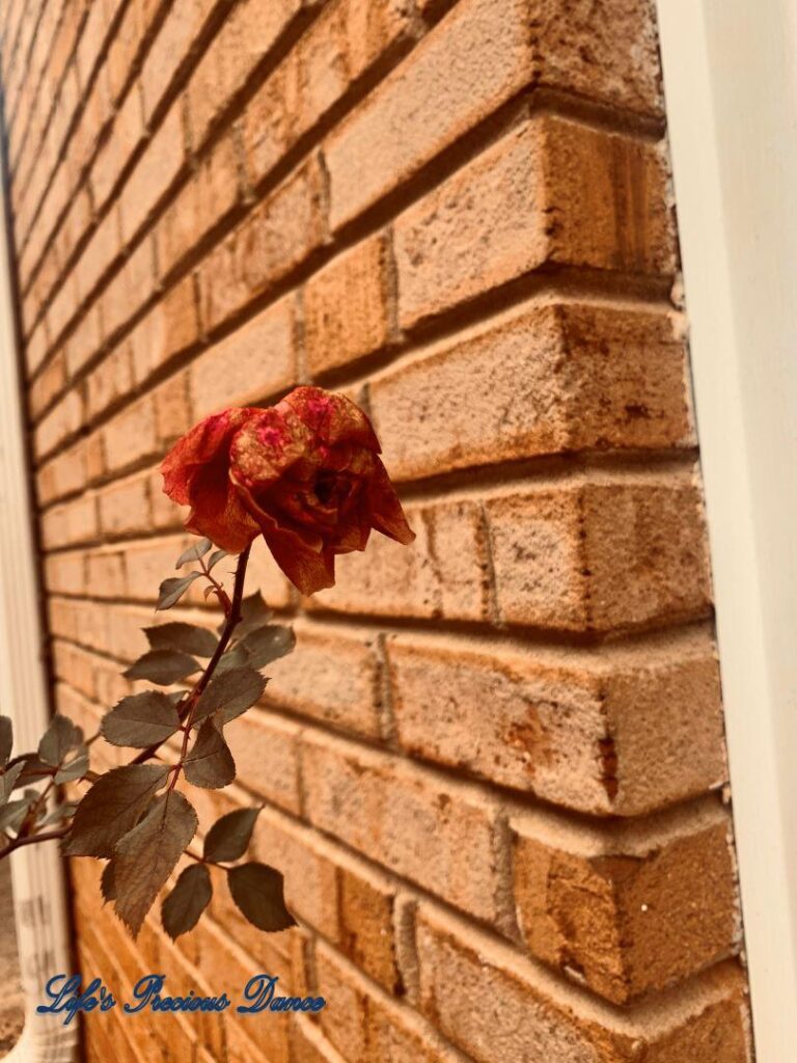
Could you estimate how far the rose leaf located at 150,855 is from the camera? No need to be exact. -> 43 centimeters
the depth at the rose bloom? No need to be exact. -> 41 centimeters
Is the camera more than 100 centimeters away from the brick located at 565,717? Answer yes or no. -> no
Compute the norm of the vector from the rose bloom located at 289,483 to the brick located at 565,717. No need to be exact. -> 15 centimeters
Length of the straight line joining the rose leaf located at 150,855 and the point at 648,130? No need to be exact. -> 34 centimeters
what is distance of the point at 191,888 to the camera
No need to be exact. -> 55 centimeters
